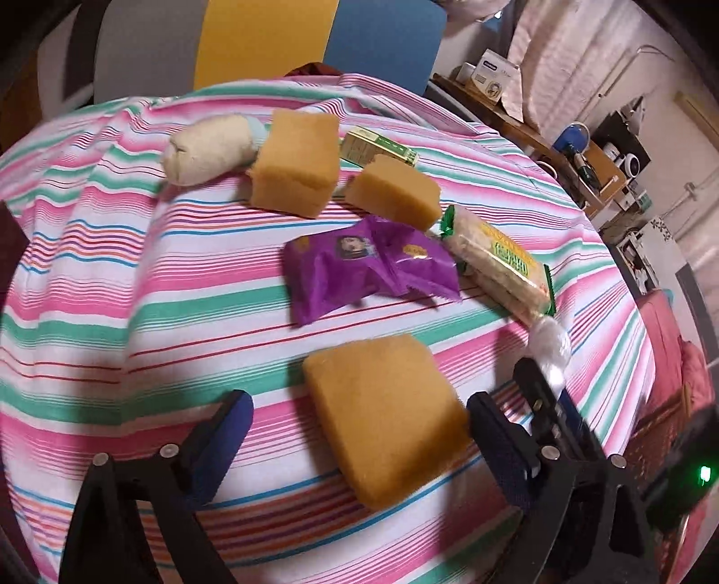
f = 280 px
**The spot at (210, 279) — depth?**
~0.140 m

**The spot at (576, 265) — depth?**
~0.278 m

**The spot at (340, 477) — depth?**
~0.114 m

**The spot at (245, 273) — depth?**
~0.149 m

